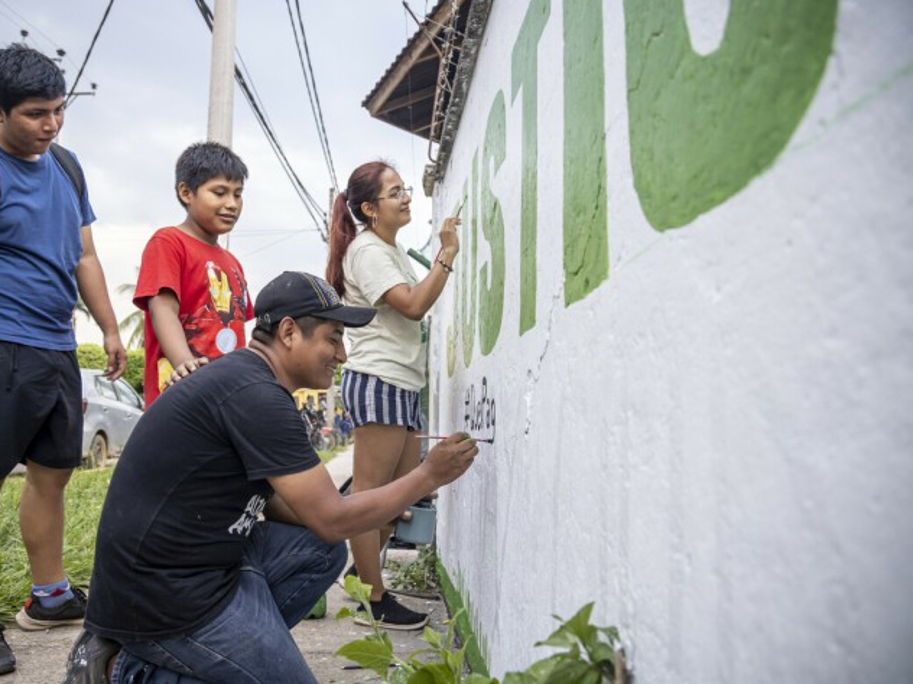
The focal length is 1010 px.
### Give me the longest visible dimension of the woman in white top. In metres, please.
1.43m end to end.

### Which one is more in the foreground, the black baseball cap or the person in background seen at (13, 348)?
The black baseball cap is closer to the camera.

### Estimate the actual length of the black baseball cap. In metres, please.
I make the black baseball cap about 0.27m.

